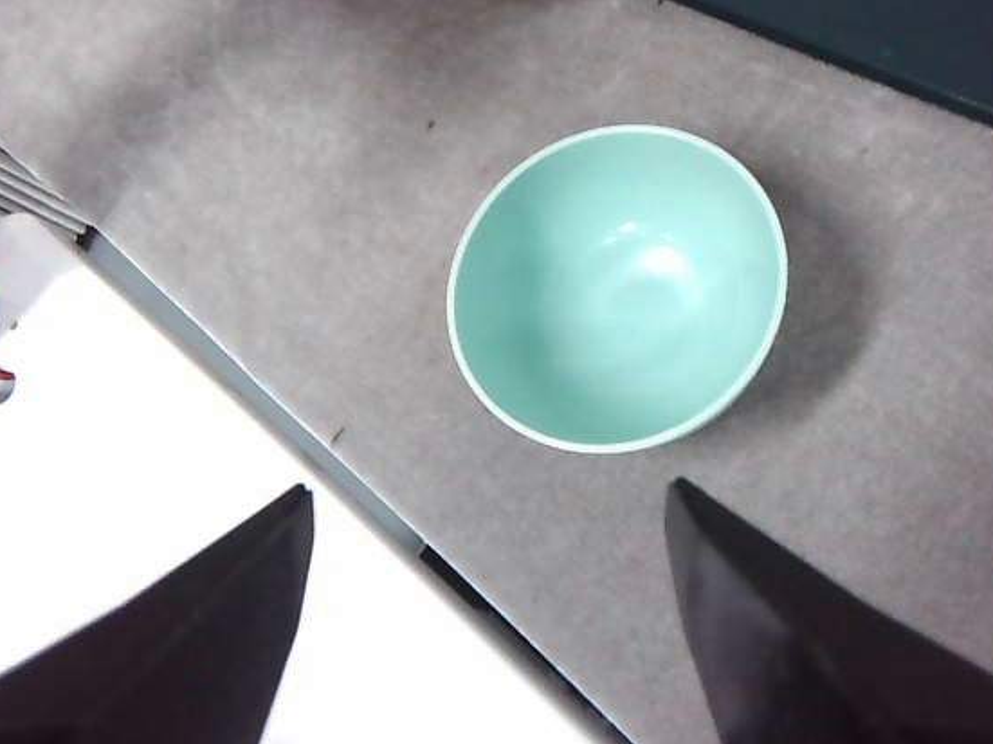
- Does the round teal ceramic bowl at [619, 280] lie on the left-hand or right-hand side of the gripper?
A: right B: left
- A
- After a 110 mm push forward along its pointing axis, is the end effector still shy of the round teal ceramic bowl?
A: Yes B: No
- A
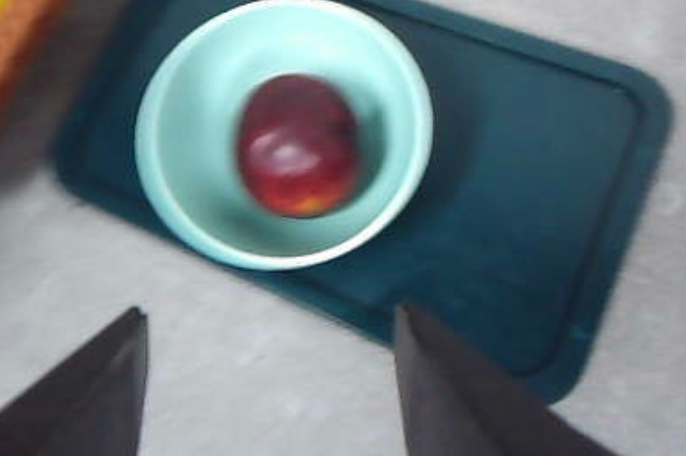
- Does the teal bowl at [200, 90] lie on the left-hand or right-hand side of the gripper?
A: left B: right
- A
- After a 100 mm push forward along its pointing axis, is the end effector still shy of the teal bowl?
A: No B: Yes
- B
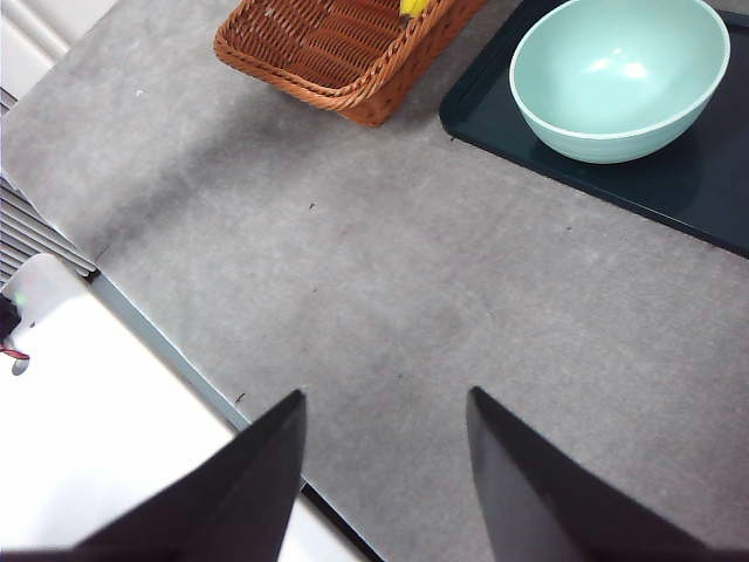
- Does the teal bowl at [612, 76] lie on the left-hand or right-hand side of the gripper?
A: right B: left
- A
- After a 100 mm push forward along its pointing axis, is the end effector still shy of the black tray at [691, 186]?
A: Yes B: No
- A
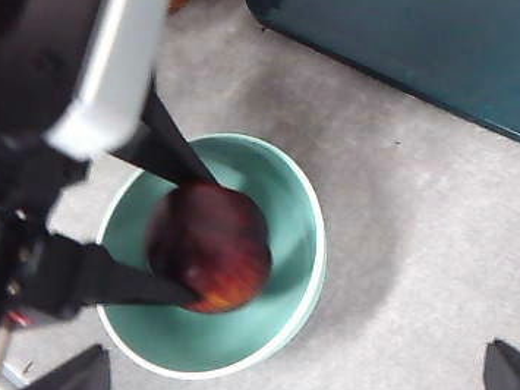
- Does the teal bowl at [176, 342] lie on the left-hand or right-hand side of the gripper?
A: left B: right
- A
- After a 100 mm push forward along its pointing axis, is the end effector still shy of the teal bowl?
A: Yes B: No
- A
